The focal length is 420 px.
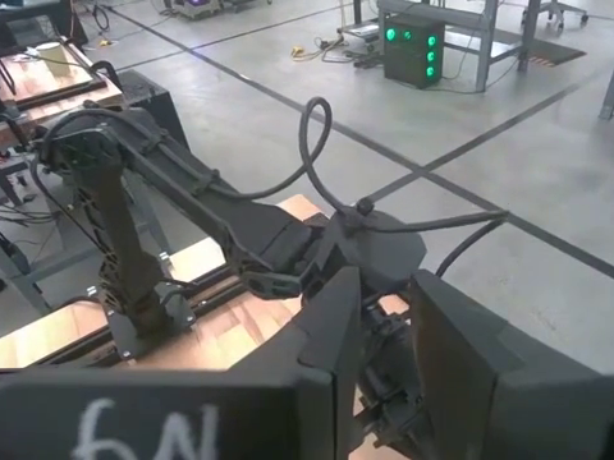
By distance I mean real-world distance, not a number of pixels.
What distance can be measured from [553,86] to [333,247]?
3.67 meters

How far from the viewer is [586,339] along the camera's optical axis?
1469mm

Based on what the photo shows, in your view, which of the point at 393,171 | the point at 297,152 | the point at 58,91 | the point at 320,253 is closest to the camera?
the point at 320,253

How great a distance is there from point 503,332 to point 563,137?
10.064 feet

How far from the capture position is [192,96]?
3.95 meters

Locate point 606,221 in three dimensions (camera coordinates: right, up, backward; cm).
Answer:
(148.3, 4.2, -193.0)

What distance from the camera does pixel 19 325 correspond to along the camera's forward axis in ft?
6.45

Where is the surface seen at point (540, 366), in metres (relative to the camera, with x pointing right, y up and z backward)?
(0.034, -0.020, -0.057)

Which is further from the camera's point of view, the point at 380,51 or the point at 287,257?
the point at 380,51

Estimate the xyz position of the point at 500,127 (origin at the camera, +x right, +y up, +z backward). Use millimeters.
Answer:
(1358, 722, -2809)

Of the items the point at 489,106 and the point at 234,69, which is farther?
the point at 234,69

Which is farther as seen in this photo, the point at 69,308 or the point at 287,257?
the point at 69,308

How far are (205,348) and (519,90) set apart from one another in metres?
3.41

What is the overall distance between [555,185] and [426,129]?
101.4 centimetres

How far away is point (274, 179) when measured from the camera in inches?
104.91

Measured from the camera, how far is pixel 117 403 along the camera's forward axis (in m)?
0.04

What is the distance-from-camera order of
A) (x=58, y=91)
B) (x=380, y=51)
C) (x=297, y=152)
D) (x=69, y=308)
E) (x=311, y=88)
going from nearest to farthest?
(x=69, y=308), (x=58, y=91), (x=297, y=152), (x=311, y=88), (x=380, y=51)

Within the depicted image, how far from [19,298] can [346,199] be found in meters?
1.70

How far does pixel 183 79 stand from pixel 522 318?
3908 mm

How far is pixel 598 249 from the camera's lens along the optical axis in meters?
1.80

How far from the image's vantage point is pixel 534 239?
1920mm

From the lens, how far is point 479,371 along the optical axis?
62 millimetres

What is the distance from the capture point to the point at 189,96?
3.96 meters
